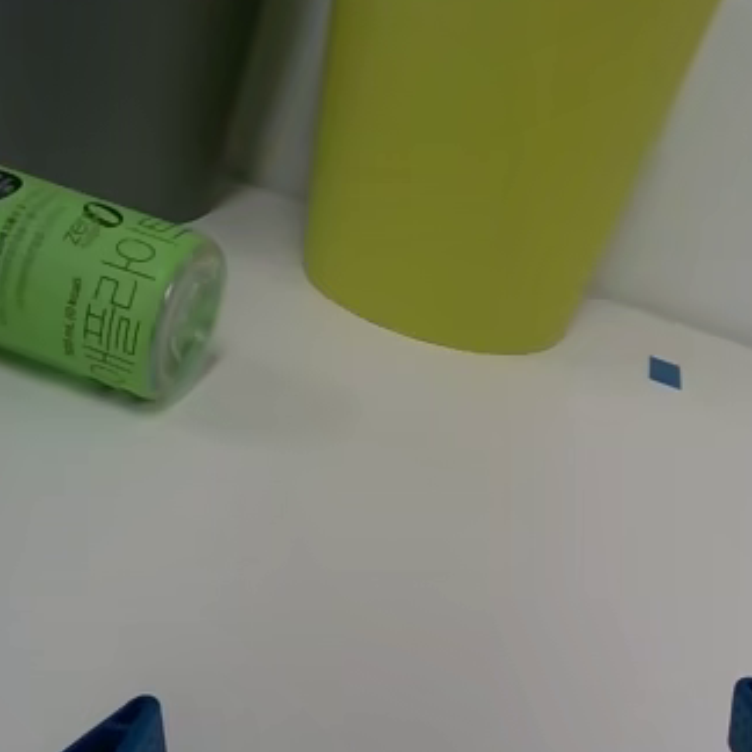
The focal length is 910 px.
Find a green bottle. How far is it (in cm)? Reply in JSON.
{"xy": [10, 258], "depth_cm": 30.5}
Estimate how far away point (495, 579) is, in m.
0.308
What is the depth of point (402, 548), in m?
0.307
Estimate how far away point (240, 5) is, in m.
0.466
